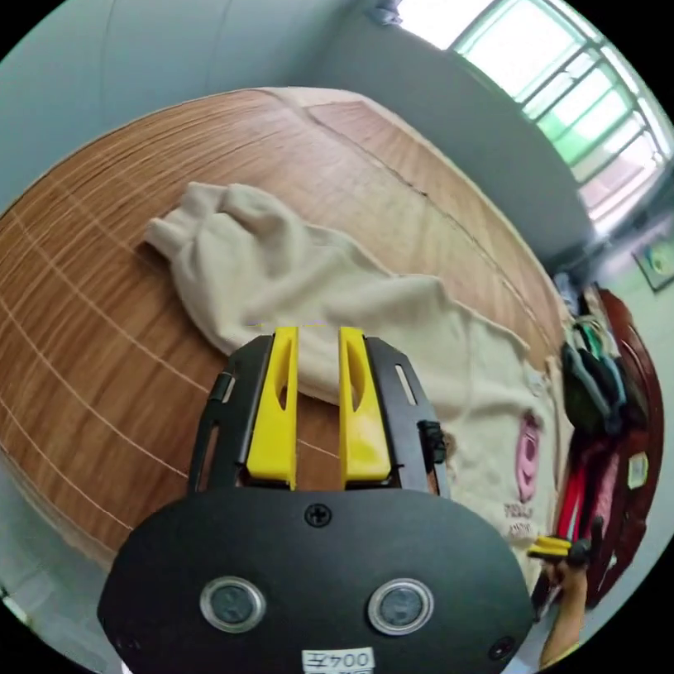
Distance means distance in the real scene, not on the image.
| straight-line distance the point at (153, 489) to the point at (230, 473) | 15.5 cm |
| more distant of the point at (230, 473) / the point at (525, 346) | The point at (525, 346) |
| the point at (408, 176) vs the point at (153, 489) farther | The point at (408, 176) |
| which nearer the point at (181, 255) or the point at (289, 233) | The point at (181, 255) |
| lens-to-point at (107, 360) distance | 13.8 cm |
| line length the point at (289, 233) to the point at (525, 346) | 59.5 cm |
